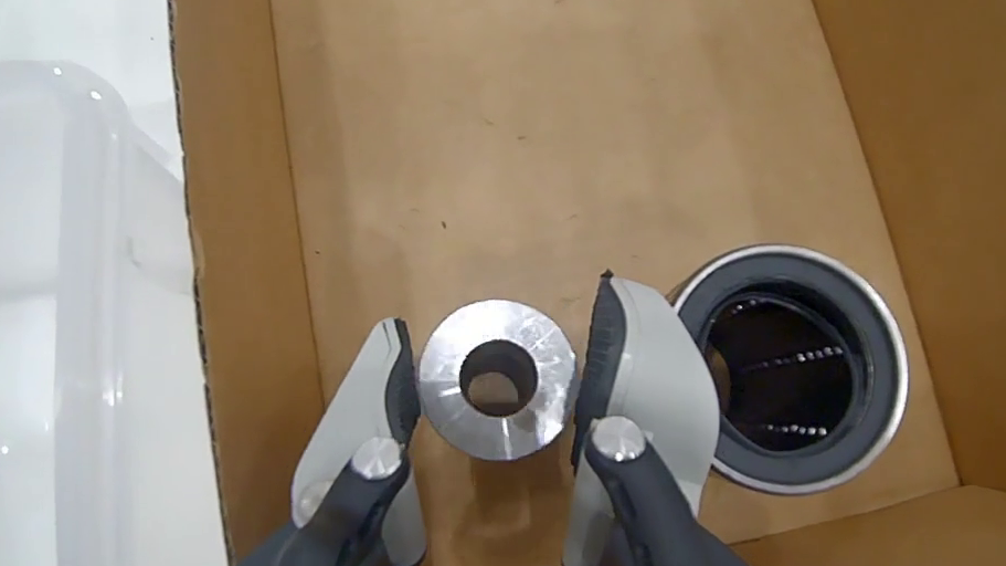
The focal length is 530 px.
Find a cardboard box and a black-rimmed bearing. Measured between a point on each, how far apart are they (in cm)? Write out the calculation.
Cardboard box: pixel (538, 72), depth ~ 19.1 cm
Black-rimmed bearing: pixel (790, 469), depth ~ 10.3 cm
Gap in the image plane ~ 12.9 cm
Depth gap = 19.1 - 10.3 = 8.8 cm
Straight-line distance = sqrt(gap in the image plane**2 + depth gap**2) = sqrt(12.9**2 + 8.8**2) = 15.6 cm
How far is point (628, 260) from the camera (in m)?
0.180
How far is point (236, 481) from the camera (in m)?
0.115
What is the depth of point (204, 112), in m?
0.134
